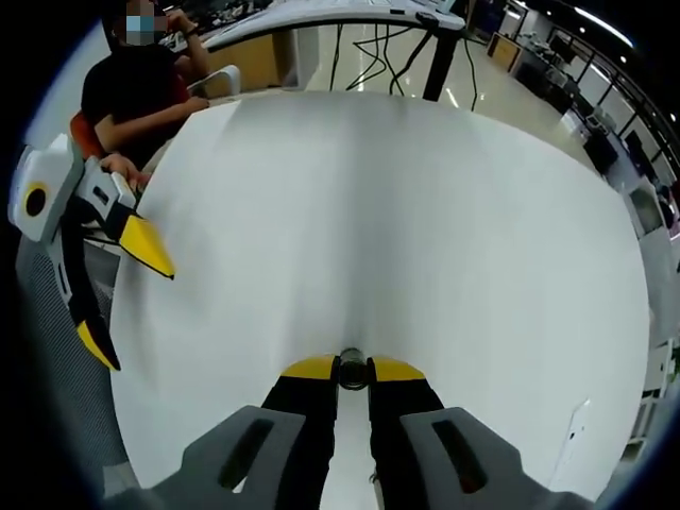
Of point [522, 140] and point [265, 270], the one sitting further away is point [522, 140].
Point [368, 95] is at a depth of 26 cm.
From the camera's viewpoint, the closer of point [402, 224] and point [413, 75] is point [402, 224].
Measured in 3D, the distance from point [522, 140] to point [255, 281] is 43 cm.
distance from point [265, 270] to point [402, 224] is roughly 12 cm
